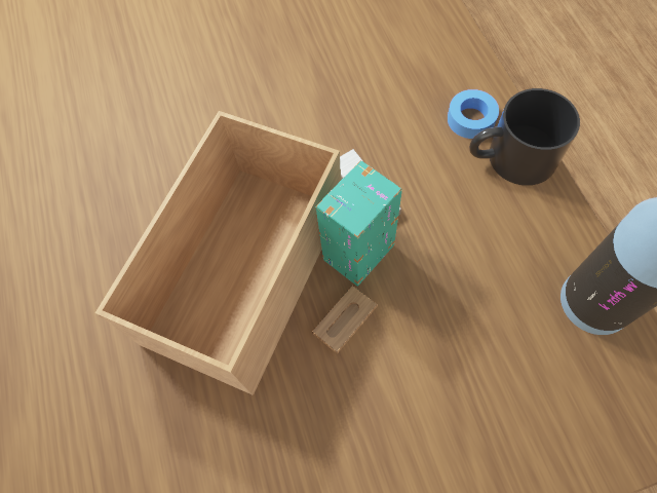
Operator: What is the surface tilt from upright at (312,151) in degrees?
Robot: about 1°
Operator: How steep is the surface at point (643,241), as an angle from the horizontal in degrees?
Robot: about 63°
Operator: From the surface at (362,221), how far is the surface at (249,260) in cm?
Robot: about 16.6 centimeters
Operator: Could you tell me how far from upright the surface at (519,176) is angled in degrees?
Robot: about 0°
